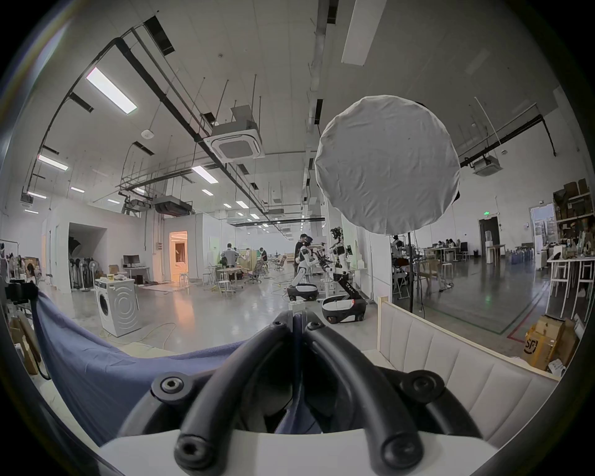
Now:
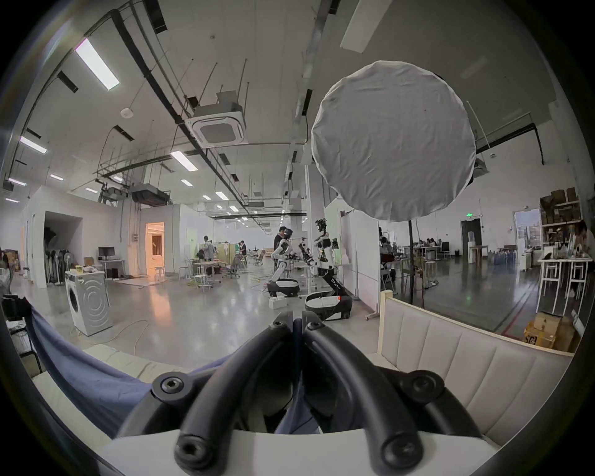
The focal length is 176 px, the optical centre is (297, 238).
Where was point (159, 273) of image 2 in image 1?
[183, 279]
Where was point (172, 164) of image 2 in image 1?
[193, 176]
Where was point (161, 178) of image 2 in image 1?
[183, 189]
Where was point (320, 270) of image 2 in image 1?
[335, 275]
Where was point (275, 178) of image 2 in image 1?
[293, 185]
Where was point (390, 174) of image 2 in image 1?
[383, 196]
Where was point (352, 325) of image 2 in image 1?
[365, 327]
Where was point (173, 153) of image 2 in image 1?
[194, 168]
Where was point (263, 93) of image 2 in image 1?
[275, 106]
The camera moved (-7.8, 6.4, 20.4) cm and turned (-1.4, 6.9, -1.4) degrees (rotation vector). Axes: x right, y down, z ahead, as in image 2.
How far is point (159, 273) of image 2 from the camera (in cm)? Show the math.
Match in image 1: (183, 279)
Lens distortion: too large to triangulate
Depth ≈ 507.3 cm
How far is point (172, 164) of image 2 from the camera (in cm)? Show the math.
Match in image 1: (193, 176)
Lens distortion: too large to triangulate
Depth ≈ 581.8 cm
